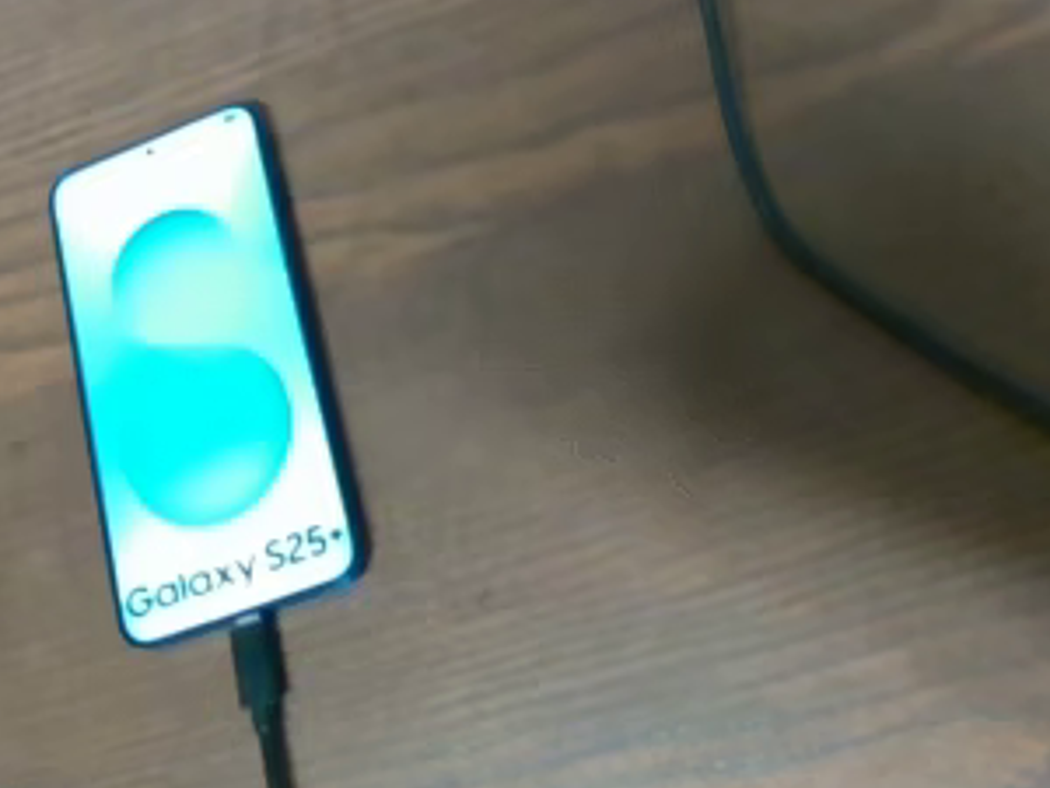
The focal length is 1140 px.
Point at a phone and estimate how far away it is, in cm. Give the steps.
Pixel: (215, 436)
Endpoints: (85, 399), (321, 345)
Size in the image = √((321 - 85)² + (399 - 345)²) = 242 px
True size ≈ 7.4 cm
Depth = focal length · true size / size in the image = 1140 · 7.4 / 242 = 34.9 cm
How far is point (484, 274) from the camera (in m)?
0.33
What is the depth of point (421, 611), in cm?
30.9
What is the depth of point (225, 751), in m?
0.31
